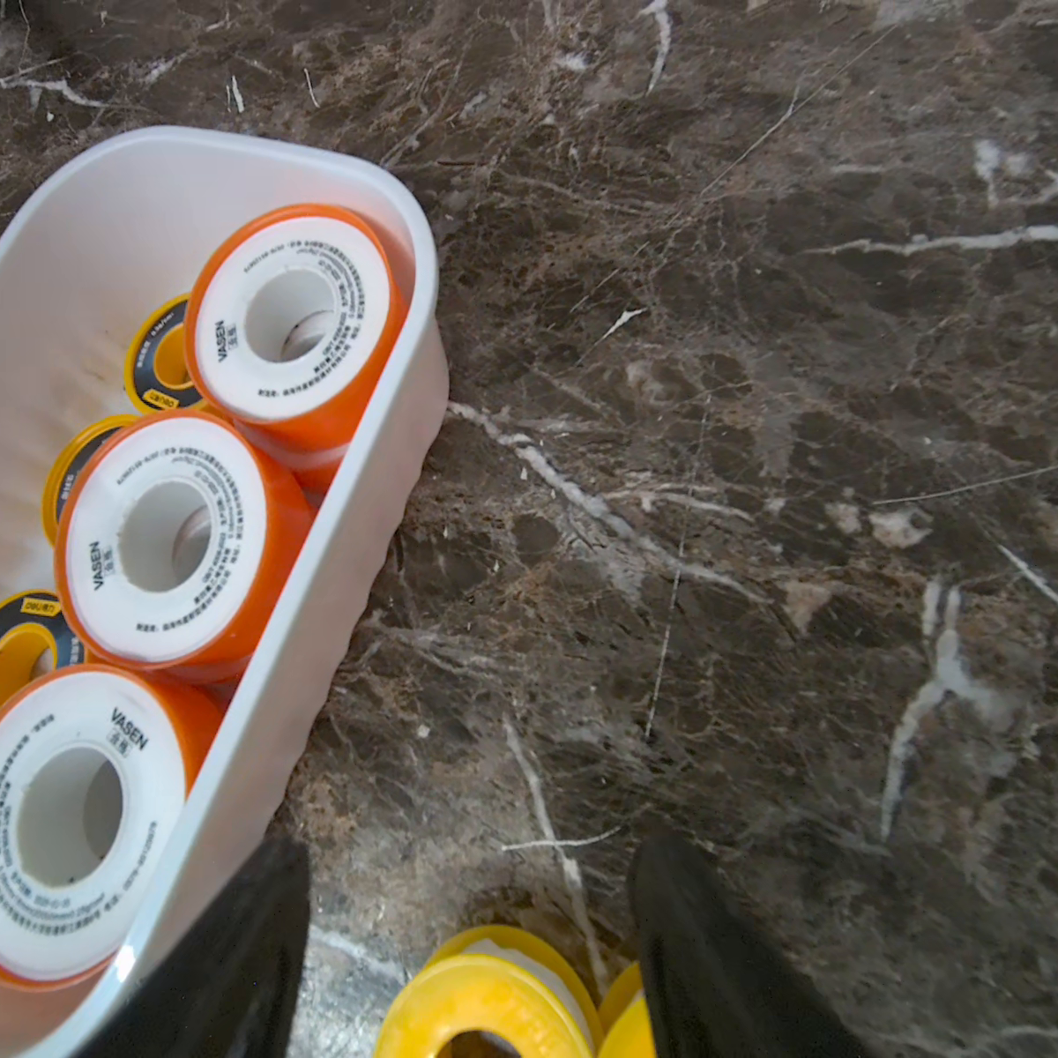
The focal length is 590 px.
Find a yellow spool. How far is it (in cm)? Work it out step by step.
Position in the image: (468, 994)
Edge pixels: (402, 991), (587, 991)
Apparent span = 587 - 402 = 185 px
True span ≈ 5.1 cm
Depth = focal length × true span / apparent span = 590 × 5.1 / 185 = 16.3 cm
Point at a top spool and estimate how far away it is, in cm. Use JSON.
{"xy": [298, 306], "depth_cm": 19.6}
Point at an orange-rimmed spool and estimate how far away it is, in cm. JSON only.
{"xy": [75, 777], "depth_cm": 16.3}
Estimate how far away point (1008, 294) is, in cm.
19.5
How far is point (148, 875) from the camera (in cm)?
14.6
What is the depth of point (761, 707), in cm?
17.6
